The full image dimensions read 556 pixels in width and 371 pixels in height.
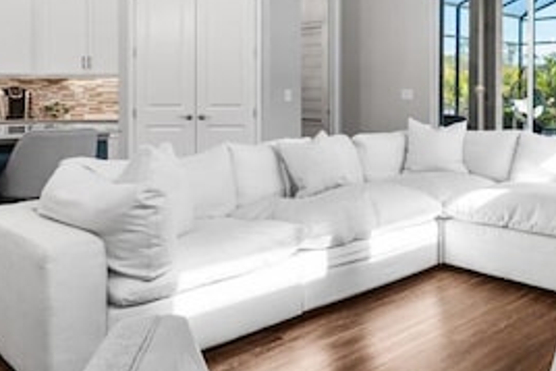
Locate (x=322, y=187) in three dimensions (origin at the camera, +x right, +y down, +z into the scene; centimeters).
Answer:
(30, 1, 384)

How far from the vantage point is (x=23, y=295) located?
2588 millimetres

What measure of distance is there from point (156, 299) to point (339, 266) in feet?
3.32

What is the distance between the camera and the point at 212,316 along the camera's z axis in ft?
9.27

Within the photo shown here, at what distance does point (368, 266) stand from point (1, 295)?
169 centimetres

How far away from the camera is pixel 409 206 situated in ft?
11.9

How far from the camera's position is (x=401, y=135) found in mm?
4580

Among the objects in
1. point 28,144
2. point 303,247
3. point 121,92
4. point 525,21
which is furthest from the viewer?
point 121,92

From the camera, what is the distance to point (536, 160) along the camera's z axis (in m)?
4.02

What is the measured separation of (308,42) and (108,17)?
2214mm

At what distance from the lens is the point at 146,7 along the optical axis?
603 cm

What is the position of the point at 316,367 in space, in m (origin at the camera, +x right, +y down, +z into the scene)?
(0.19, 0.74, 2.62)

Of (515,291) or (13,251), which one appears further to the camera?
(515,291)

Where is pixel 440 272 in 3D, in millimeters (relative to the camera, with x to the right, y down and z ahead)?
(1048, 558, 3755)

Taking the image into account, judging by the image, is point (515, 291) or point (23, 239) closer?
point (23, 239)

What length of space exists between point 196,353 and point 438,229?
2.96 meters

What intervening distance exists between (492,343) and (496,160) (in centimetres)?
192

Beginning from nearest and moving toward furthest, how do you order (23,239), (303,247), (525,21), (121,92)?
(23,239), (303,247), (525,21), (121,92)

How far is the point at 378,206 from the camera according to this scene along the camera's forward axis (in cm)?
351

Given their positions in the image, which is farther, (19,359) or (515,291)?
(515,291)

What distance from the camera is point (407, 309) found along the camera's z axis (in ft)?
10.4

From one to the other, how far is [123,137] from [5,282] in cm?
366

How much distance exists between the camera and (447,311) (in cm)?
310
